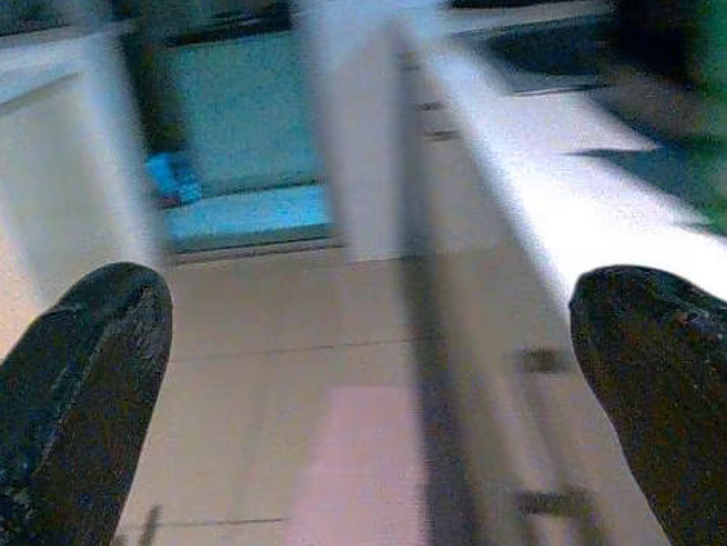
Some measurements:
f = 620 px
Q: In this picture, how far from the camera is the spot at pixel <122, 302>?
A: Somewhere near 3.2 inches.
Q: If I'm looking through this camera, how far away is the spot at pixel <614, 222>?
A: Maybe 15.2 inches.
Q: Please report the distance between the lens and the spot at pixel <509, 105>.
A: 25.4 inches from the camera.
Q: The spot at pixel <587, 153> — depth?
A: It's roughly 19.6 inches from the lens.
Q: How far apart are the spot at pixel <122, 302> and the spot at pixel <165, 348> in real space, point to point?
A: 0.7 inches or so.
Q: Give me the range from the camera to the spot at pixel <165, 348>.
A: Around 3.8 inches.
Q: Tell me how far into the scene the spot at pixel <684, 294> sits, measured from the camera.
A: It's 3.2 inches away.
